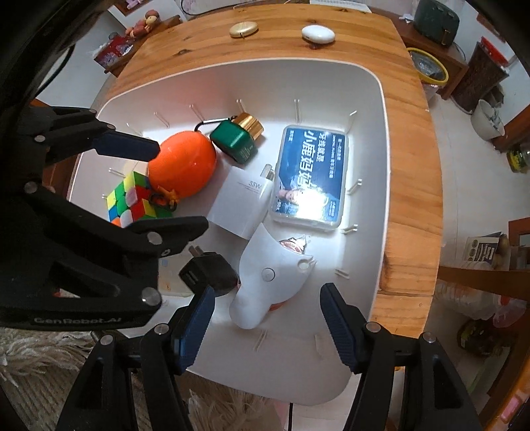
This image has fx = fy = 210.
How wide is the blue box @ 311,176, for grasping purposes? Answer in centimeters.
6 centimeters.
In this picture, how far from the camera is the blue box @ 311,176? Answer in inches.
6 inches.
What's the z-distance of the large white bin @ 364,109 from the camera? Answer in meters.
0.13 meters.
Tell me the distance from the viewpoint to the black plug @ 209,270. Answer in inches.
6 inches.
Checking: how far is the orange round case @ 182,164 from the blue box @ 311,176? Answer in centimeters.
11 centimeters.
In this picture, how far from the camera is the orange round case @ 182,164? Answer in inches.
7 inches.
